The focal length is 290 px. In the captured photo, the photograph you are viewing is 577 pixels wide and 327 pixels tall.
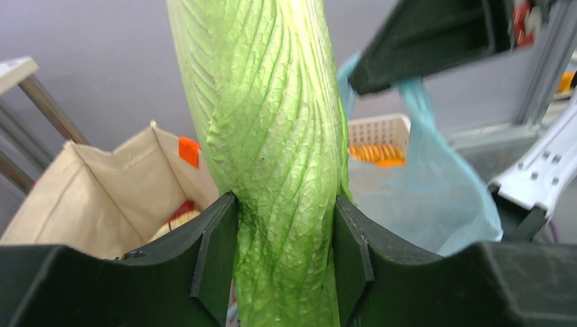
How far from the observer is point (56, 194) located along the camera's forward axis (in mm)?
353

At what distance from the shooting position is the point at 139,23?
471 mm

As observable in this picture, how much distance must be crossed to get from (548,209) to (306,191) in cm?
32.2

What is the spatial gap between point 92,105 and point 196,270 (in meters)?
0.610

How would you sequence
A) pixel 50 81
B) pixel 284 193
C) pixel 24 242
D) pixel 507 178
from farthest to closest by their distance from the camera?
pixel 50 81
pixel 507 178
pixel 24 242
pixel 284 193

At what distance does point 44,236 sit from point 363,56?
0.375 m

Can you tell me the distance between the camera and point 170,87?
1.784 ft

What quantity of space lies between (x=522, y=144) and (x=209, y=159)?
67.1 centimetres

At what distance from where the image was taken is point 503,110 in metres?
0.606

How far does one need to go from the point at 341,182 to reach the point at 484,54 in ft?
0.380

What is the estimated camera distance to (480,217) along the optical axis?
20.3cm

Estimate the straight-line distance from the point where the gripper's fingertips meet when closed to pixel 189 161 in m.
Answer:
0.264

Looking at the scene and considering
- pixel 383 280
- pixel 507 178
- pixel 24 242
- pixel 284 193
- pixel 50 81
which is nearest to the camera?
pixel 383 280

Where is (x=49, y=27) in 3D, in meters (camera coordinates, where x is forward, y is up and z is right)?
(0.467, 0.219, -0.384)

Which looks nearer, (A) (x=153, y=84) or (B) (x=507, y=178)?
(B) (x=507, y=178)

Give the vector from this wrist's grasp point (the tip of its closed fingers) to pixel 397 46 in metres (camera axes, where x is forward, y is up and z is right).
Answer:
(0.030, 0.090, 0.070)

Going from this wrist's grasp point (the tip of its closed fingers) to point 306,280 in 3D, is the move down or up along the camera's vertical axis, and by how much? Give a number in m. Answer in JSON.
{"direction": "down", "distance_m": 0.032}

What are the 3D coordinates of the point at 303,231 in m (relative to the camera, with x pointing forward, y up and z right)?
(0.123, -0.028, 0.006)

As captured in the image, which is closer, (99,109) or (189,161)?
(189,161)

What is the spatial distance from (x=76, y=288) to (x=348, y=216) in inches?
3.38

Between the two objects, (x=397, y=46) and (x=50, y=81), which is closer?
(x=397, y=46)

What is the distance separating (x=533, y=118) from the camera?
0.587m

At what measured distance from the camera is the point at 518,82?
56.8cm

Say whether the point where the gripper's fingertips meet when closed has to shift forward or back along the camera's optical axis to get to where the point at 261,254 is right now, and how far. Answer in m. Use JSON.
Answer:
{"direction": "back", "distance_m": 0.021}

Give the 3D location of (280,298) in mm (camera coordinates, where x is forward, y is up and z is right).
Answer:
(129, -59, -3)

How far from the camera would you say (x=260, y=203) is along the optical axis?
0.126 metres

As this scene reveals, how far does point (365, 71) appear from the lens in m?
0.187
